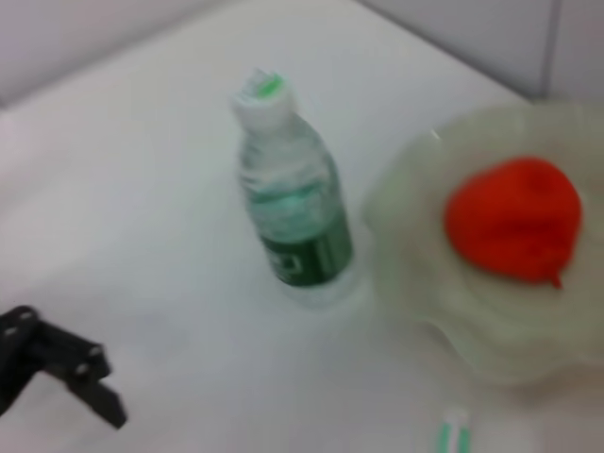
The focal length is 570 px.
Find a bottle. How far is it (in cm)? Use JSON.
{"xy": [288, 174], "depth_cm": 31.6}
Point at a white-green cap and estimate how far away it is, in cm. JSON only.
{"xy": [265, 104], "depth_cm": 28.5}
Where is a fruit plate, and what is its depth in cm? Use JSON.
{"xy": [516, 330], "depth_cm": 36.3}
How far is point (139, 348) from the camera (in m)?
0.414
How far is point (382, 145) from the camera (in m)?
0.501
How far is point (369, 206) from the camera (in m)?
0.387
